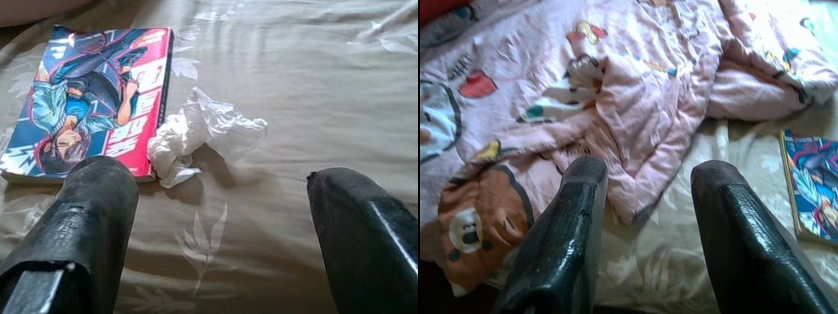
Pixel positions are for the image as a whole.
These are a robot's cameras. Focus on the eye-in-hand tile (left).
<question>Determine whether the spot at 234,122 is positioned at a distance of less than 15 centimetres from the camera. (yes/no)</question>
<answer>No</answer>
